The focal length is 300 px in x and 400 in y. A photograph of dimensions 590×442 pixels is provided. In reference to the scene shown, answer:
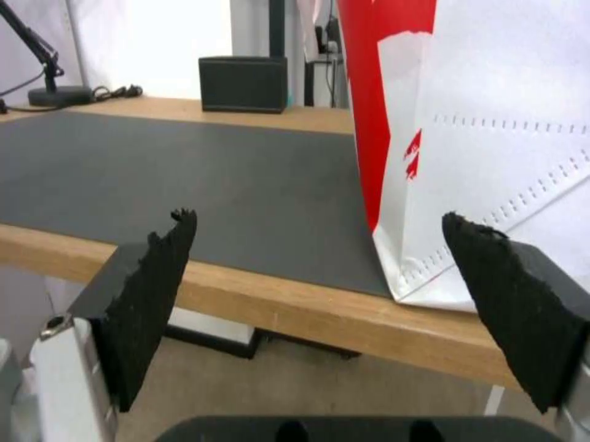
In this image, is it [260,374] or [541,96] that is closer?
[541,96]

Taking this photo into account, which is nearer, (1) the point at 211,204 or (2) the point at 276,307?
(2) the point at 276,307

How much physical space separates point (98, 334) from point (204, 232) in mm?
220

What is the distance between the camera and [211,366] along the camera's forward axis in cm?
121.4

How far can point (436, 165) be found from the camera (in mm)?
180

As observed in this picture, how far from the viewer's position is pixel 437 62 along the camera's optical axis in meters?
0.167

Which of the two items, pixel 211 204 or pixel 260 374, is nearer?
pixel 211 204

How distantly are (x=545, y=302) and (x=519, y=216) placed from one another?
0.114 m

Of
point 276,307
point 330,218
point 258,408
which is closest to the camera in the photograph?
point 276,307

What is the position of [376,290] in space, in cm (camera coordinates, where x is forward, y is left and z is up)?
(22.0, -5.8, -3.7)

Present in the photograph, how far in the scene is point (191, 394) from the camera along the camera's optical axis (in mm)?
1125

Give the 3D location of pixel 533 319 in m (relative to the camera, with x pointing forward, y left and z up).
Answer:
(0.082, -0.065, -0.020)

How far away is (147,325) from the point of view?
91mm

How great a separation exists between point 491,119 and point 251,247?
190mm

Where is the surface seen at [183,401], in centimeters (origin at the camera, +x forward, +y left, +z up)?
(110.5, 42.0, -49.9)

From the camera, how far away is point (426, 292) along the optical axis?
0.632 ft

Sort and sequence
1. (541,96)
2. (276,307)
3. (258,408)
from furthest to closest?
(258,408) → (276,307) → (541,96)

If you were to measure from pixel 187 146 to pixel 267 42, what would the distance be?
68.8cm

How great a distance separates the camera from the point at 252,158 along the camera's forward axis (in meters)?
0.465

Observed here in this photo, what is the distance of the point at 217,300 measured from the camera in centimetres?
23.0

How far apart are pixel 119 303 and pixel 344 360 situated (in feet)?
4.176

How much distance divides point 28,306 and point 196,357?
2.440 ft

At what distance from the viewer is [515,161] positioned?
6.53 inches
